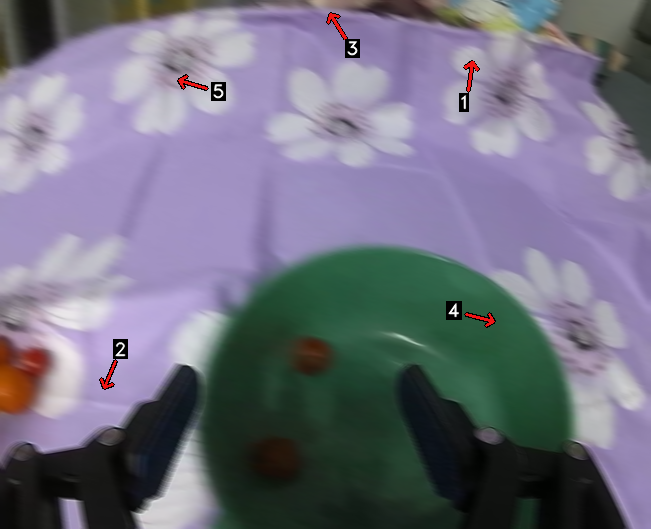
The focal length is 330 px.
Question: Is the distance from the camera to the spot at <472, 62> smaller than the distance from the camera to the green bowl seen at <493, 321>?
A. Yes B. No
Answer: B. No

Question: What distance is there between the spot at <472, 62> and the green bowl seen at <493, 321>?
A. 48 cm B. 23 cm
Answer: A. 48 cm

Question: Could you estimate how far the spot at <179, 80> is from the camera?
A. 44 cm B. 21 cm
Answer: A. 44 cm

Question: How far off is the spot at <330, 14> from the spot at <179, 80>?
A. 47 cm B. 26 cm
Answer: B. 26 cm

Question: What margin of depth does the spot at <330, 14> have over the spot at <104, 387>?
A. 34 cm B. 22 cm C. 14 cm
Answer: B. 22 cm

